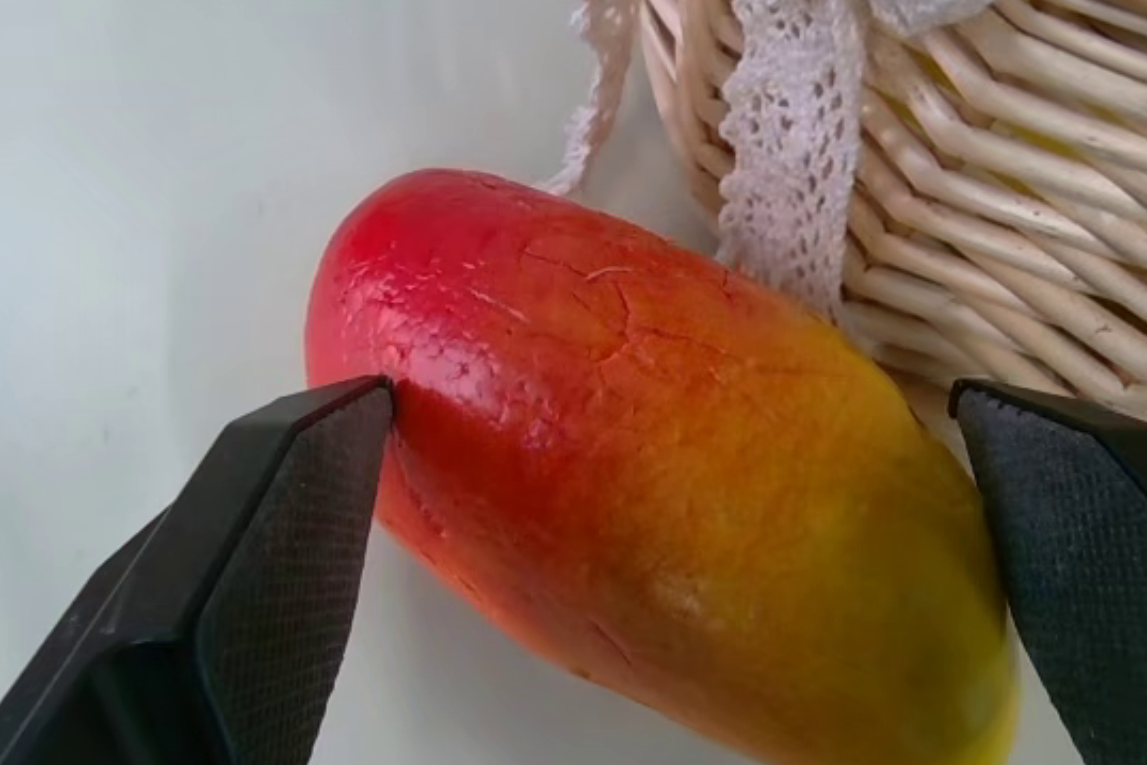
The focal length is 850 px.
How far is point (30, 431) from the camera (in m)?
0.152
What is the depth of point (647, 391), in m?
0.088
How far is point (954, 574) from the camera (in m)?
0.085
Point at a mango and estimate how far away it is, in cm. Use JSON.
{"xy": [655, 580], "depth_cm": 8.3}
